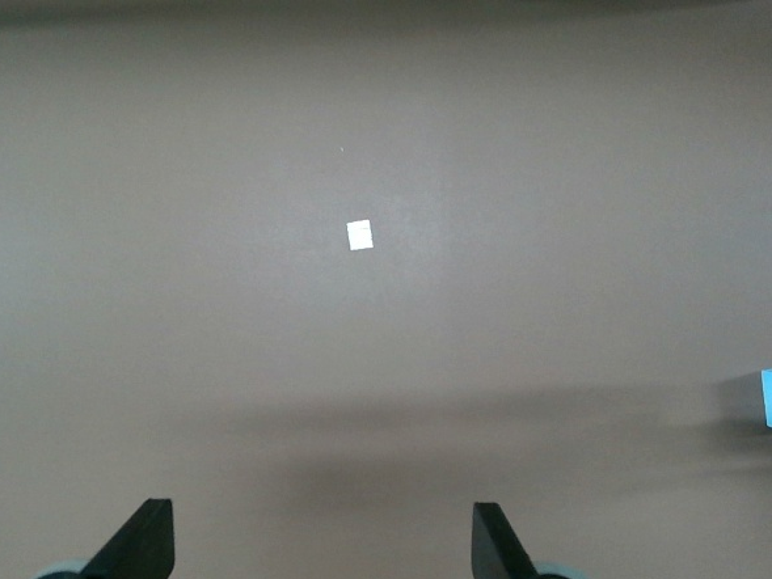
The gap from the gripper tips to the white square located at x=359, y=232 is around 41.3 centimetres.
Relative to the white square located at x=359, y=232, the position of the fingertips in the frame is lower.
